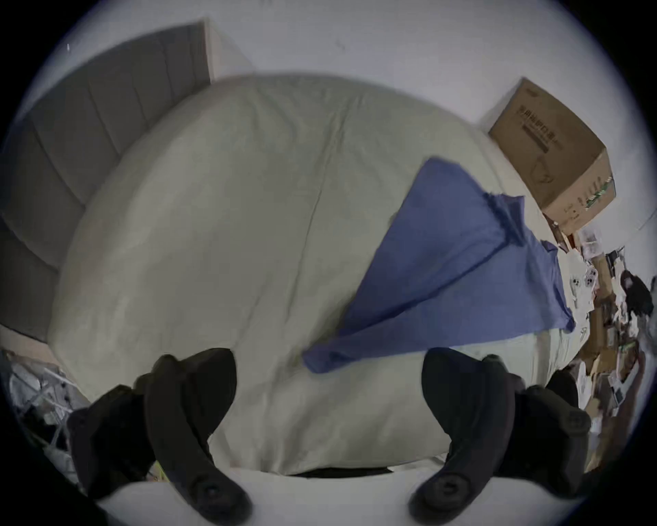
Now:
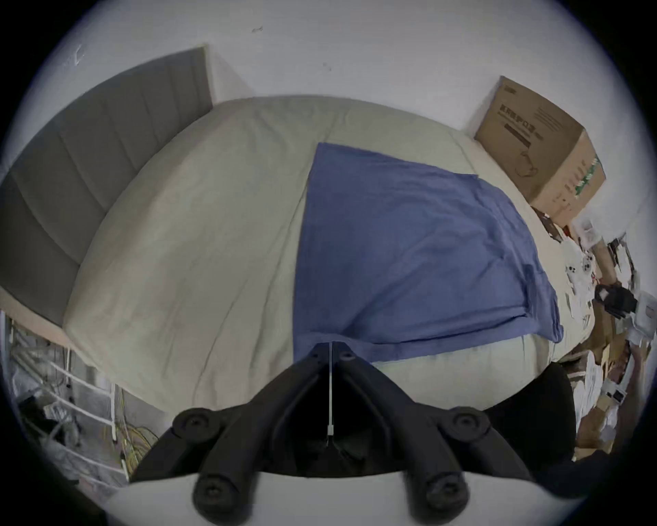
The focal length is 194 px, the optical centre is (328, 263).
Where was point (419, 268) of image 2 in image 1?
[450, 288]
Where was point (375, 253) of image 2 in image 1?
[407, 270]
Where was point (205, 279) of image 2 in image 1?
[202, 301]
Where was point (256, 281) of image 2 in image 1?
[268, 306]
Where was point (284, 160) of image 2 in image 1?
[296, 146]
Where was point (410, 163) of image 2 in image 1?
[434, 159]
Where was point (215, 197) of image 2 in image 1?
[211, 189]
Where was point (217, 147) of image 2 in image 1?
[215, 127]
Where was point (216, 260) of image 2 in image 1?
[215, 275]
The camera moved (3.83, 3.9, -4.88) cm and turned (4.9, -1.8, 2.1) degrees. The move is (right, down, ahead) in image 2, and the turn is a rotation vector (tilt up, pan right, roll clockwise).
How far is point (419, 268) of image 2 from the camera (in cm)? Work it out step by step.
In image 1: (450, 288)
Lens distortion: too large to triangulate
Estimated depth ≈ 26.8 cm
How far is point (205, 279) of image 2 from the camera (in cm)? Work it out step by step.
In image 1: (202, 301)
Lens distortion: too large to triangulate
Estimated depth ≈ 22.9 cm
